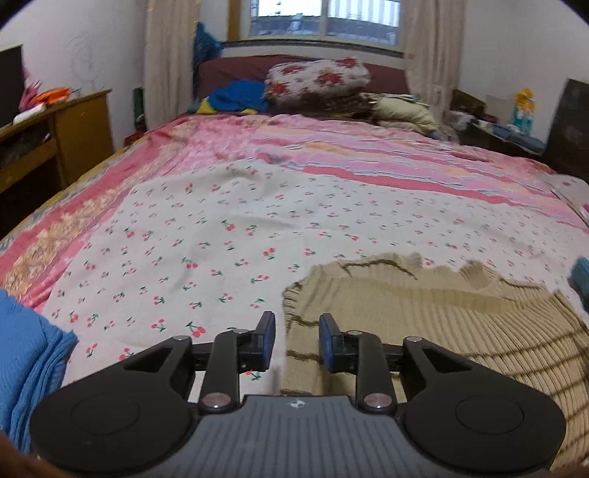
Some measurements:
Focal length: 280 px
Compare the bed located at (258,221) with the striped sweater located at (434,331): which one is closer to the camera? The striped sweater
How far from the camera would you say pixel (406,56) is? Approximately 5 feet
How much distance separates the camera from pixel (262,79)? Approximately 6 feet
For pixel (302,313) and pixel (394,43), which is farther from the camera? Pixel (394,43)
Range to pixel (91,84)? Approximately 4 feet
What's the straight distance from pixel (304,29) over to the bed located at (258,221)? Approximately 8 feet
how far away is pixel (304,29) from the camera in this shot Approximately 6 feet
